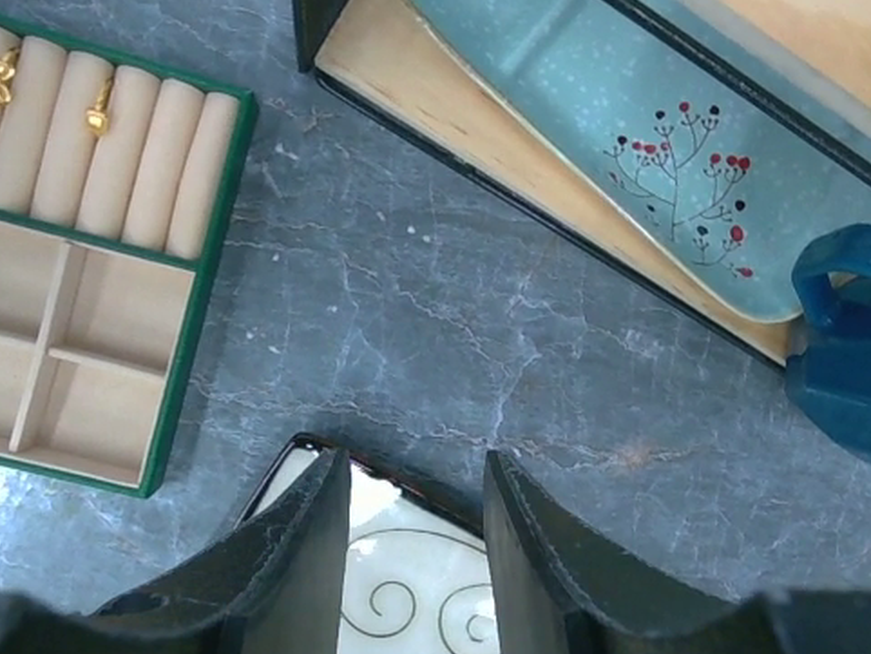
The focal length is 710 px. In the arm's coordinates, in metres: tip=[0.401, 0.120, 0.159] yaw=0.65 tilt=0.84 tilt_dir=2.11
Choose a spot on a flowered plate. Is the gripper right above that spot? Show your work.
Flowered plate: pixel (728, 192)
Spot straight below the gripper: (376, 408)
Offset right in the image ~ 0.138 m
Offset up in the image ~ 0.085 m
Image right, in the arm's axes = (cos(yaw), sin(yaw)) = (cos(0.65), sin(0.65)) = (0.796, 0.605)
Image up, in the arm's axes = (-sin(yaw), cos(yaw)) = (-0.605, 0.796)
Move = offset right * image right + offset up * image up = 0.138 * (0.796, 0.605) + 0.085 * (-0.605, 0.796) = (0.058, 0.151) m
Goal = tip + move = (0.401, 0.120) + (0.058, 0.151) = (0.459, 0.271) m
Distance to move = sqrt(0.058**2 + 0.151**2) = 0.162 m
Lined up (within 0.02 m)? 0.162 >= 0.02, so no
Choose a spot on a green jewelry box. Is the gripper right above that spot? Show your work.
Green jewelry box: pixel (37, 252)
Spot straight below the gripper: (376, 408)
Offset right in the image ~ -0.128 m
Offset up in the image ~ 0.062 m
Image right, in the arm's axes = (cos(yaw), sin(yaw)) = (cos(0.65), sin(0.65)) = (0.796, 0.605)
Image up, in the arm's axes = (-sin(yaw), cos(yaw)) = (-0.605, 0.796)
Move = offset right * image right + offset up * image up = -0.128 * (0.796, 0.605) + 0.062 * (-0.605, 0.796) = (-0.139, -0.028) m
Goal = tip + move = (0.401, 0.120) + (-0.139, -0.028) = (0.262, 0.092) m
Distance to move = sqrt((-0.139)**2 + (-0.028)**2) = 0.142 m
Lined up (within 0.02 m)? 0.142 >= 0.02, so no
